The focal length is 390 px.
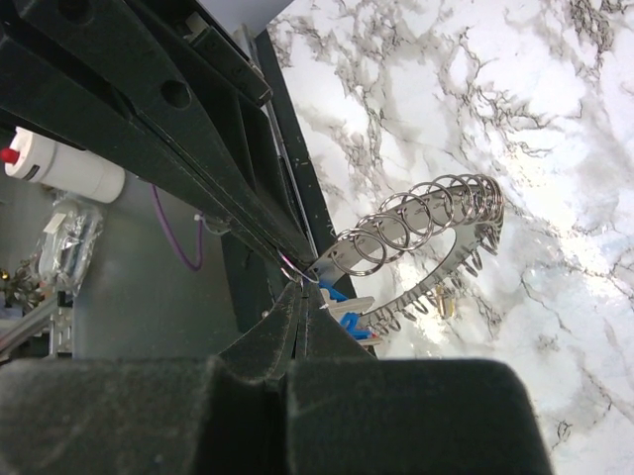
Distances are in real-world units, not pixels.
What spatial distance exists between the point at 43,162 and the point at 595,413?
0.750 meters

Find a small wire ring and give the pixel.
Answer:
[297, 267]

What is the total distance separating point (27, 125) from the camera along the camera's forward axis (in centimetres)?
13.0

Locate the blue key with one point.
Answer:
(349,323)

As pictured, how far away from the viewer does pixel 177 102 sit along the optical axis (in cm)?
12.8

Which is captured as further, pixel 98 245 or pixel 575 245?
pixel 98 245

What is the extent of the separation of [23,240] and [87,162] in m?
2.019

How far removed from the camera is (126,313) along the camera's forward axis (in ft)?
2.016

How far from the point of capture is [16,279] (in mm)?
1827

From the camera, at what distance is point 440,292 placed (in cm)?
35.5

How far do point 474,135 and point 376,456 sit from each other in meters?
0.394

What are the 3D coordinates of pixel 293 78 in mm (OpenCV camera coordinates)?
(-36, -225, 541)

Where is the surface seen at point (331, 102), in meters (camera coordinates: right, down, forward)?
(0.015, -0.173, 0.490)

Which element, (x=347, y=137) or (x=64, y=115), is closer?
(x=64, y=115)

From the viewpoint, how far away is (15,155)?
1.963 ft

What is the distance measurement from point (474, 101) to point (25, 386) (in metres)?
0.422

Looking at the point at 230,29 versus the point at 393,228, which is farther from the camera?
the point at 230,29

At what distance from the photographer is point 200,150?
13.4 cm

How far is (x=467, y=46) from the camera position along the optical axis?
405 millimetres
